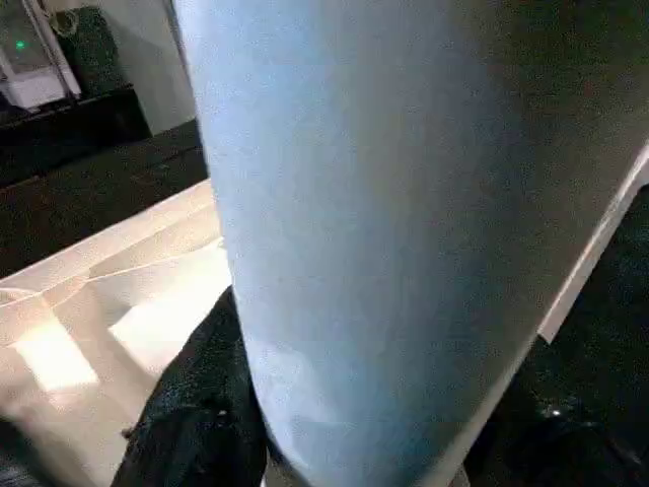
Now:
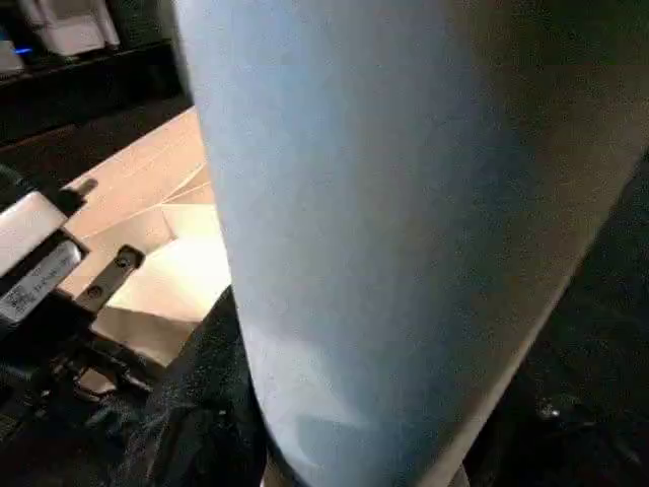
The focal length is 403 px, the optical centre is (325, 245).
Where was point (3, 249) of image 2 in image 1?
out of view
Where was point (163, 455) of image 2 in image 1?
on the gripper
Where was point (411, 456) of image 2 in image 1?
on the gripper
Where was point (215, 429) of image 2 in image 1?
on the gripper
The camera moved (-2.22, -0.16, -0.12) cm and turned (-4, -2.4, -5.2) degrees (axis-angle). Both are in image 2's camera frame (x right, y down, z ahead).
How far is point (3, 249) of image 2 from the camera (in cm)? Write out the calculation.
Match in image 1: out of view, so can't triangulate
Depth by eye ≈ 13.1 cm
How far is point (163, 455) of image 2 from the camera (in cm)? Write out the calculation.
Match in image 1: it moves with the camera, so can't triangulate
Depth by eye ≈ 6.0 cm
